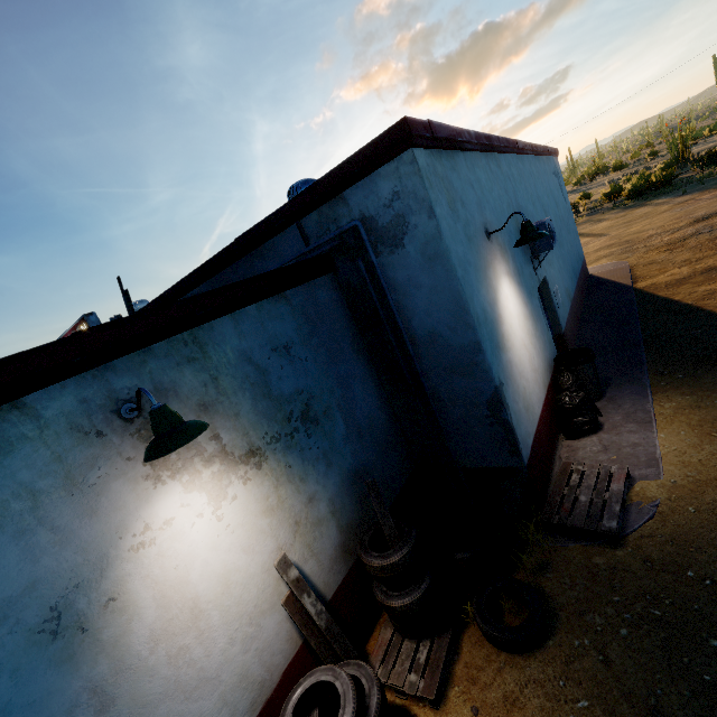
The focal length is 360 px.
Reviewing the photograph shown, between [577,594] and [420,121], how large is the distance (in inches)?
205

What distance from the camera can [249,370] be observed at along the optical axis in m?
3.63

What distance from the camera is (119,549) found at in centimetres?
255

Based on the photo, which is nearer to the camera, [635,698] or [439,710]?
[635,698]

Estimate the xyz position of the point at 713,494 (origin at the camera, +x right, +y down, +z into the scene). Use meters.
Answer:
(4.06, 1.56, 4.10)

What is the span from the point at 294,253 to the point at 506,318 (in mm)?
3195

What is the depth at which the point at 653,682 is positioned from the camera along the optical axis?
284 cm

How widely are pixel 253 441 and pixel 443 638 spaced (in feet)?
9.23

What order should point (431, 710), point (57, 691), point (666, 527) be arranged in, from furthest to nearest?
point (666, 527) > point (431, 710) > point (57, 691)

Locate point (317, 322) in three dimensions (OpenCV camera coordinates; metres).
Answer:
(-0.51, -0.46, 4.50)

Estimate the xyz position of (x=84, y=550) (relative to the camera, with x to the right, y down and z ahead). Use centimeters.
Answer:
(-184, 129, 241)

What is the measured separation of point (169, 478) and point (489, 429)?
3661 mm

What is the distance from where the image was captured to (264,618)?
328 centimetres

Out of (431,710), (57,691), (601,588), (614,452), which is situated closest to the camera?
(57,691)

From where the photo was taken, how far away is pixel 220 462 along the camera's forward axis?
3227mm

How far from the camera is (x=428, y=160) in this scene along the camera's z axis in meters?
4.02

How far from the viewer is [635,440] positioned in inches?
209

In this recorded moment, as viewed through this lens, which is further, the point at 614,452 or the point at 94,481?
the point at 614,452

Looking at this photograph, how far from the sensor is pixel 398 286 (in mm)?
4477

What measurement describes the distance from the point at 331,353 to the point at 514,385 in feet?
8.28

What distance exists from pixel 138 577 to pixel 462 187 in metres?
5.29

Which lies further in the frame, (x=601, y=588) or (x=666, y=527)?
(x=666, y=527)

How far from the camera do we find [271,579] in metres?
3.39
